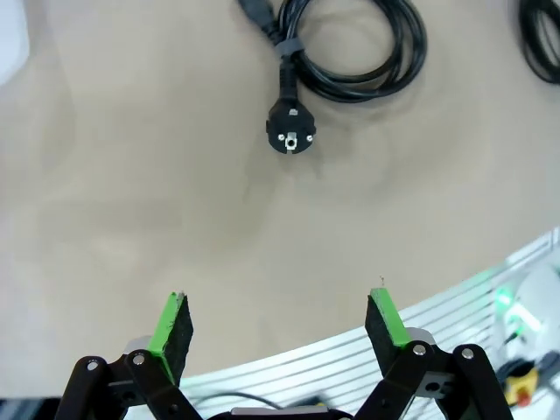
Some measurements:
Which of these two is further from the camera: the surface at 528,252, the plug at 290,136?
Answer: the surface at 528,252
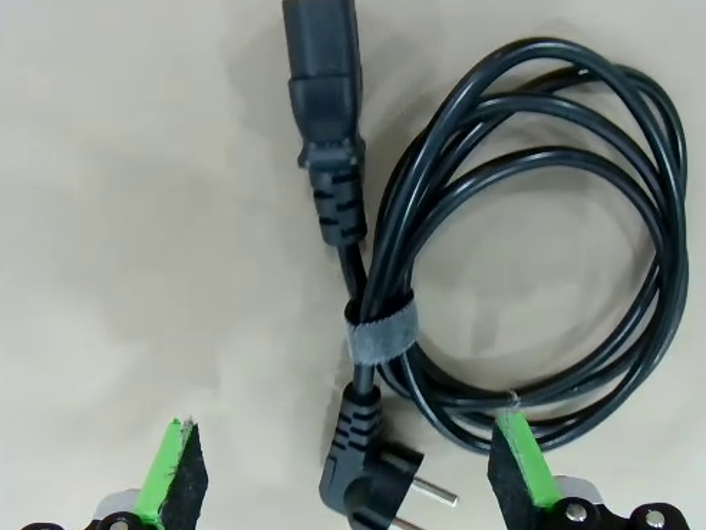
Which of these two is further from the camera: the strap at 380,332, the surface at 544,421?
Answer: the surface at 544,421
